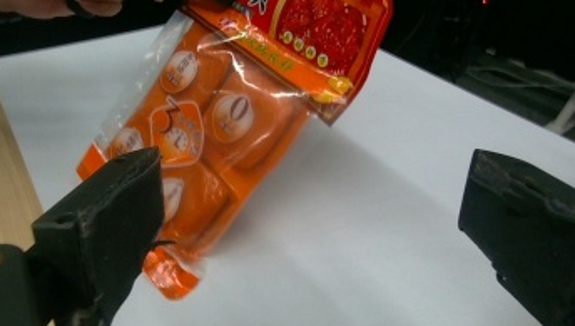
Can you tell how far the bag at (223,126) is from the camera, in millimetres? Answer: The bag at (223,126) sits about 265 mm away.
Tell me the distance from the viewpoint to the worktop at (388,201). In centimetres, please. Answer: The depth is 33.4 cm.
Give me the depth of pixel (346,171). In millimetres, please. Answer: 360 mm from the camera.
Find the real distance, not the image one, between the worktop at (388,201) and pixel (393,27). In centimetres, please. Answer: I'd say 140.2 cm.
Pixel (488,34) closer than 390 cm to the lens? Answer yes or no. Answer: Yes
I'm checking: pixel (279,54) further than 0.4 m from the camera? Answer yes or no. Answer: No
